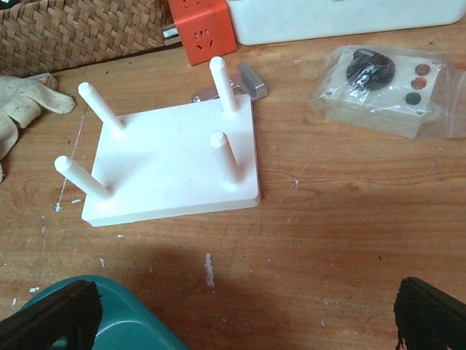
The forward offset of the wicker basket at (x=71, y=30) from the gripper's fingertips along the gripper's pointing direction is 33.1 cm.
Compared with the jaws, the wicker basket is off to the left.
Lining my fingers up with the small metal bracket at (x=245, y=81) takes a sideways move of 0.4 cm to the left.
Ignoring sideways offset, the small metal bracket at (x=245, y=81) is ahead of the fingertips along the gripper's axis by 27.0 cm.
